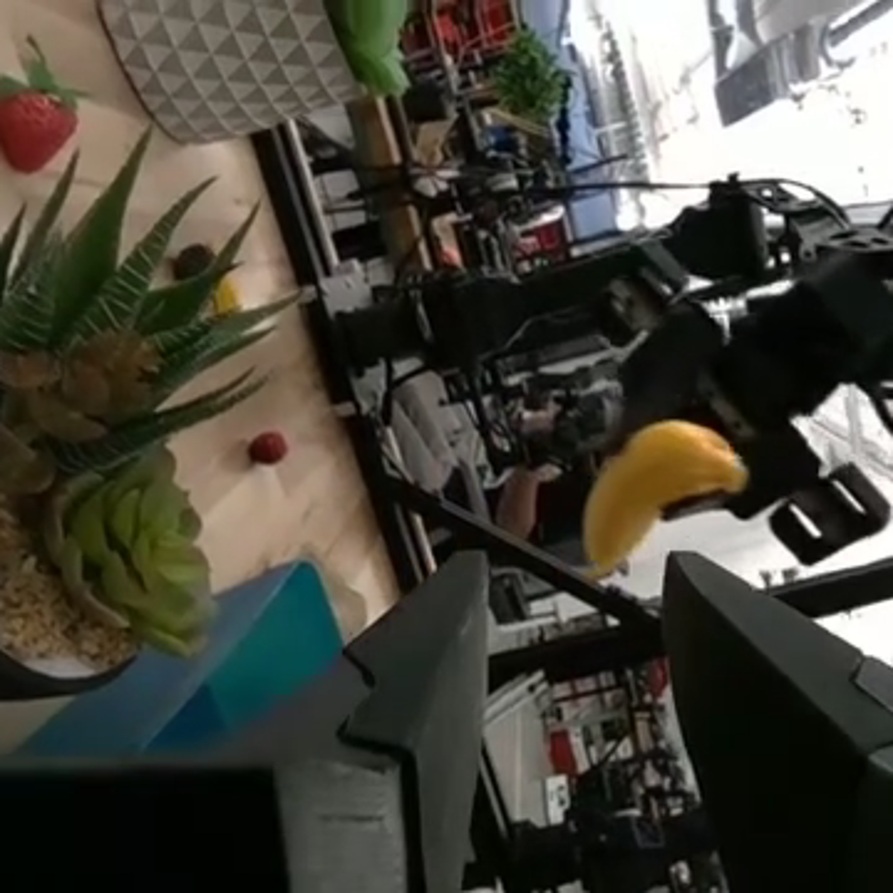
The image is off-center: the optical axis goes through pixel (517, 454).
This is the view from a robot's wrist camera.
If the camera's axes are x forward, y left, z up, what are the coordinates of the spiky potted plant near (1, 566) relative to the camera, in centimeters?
(19.8, 12.8, -2.8)
